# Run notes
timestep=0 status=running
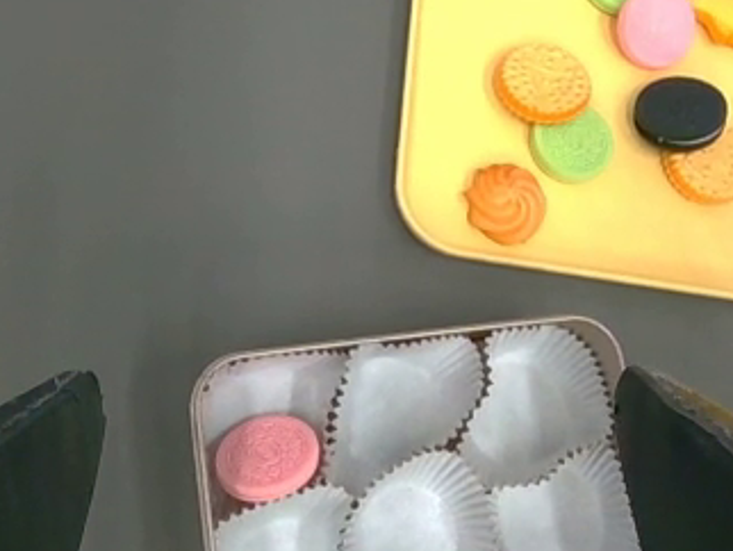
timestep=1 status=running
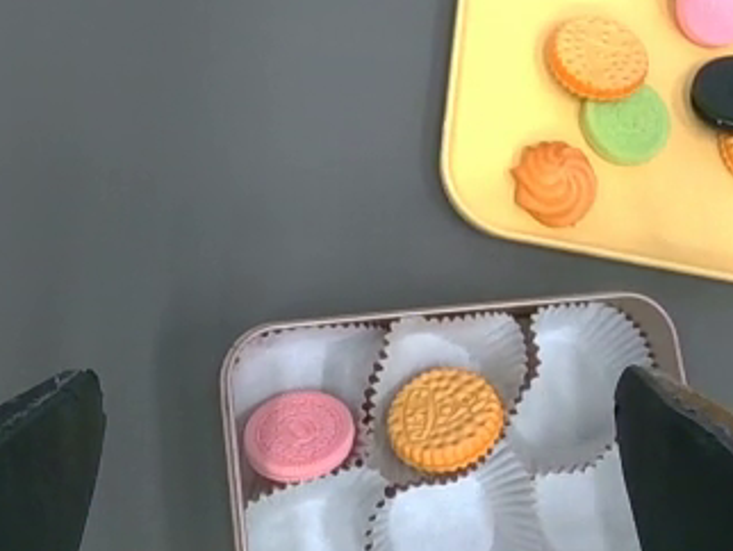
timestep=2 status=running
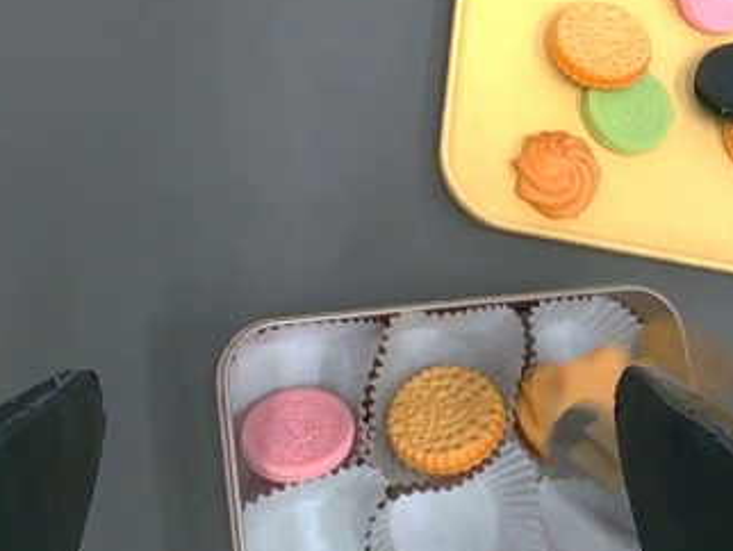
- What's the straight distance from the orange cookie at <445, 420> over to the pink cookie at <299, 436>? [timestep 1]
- 2.4 inches
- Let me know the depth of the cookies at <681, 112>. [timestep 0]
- 17.9 inches
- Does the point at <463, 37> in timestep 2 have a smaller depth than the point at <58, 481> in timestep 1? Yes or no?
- no
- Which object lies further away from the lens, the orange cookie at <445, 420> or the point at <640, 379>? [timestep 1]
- the orange cookie at <445, 420>
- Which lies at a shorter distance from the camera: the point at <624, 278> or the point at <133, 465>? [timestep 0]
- the point at <133, 465>
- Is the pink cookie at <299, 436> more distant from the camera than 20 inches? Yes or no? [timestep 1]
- no
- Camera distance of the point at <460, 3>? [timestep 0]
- 18.3 inches
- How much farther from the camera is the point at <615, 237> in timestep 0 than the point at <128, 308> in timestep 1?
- 3.1 inches
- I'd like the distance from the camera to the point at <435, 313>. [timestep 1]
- 14.3 inches
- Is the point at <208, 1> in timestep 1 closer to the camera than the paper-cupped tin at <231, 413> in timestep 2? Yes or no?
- no
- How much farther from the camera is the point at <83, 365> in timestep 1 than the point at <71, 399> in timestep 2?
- 9.1 inches
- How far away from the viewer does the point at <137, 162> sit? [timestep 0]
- 16.2 inches
